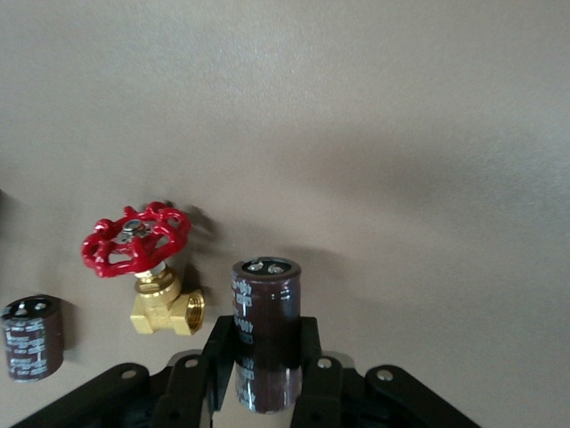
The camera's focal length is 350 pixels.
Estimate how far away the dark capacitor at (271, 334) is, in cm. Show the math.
Physical size ≈ 2.6 cm
Endpoints: (238, 335), (300, 334)
Size in pixels = √((300 − 238)² + (335 − 334)²) = 62 px
Depth = focal length × physical size / size in pixels = 350 × 2.6 / 62 = 14.7 cm
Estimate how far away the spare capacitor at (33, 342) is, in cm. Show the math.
Physical size ≈ 5.3 cm
Endpoints: (29, 297), (38, 380)
Size in pixels = √((38 − 29)² + (380 − 297)²) = 83 px
Depth = focal length × physical size / size in pixels = 350 × 5.3 / 83 = 22.3 cm
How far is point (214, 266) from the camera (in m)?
0.200
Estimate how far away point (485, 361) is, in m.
0.189
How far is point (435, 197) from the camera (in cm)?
16.8
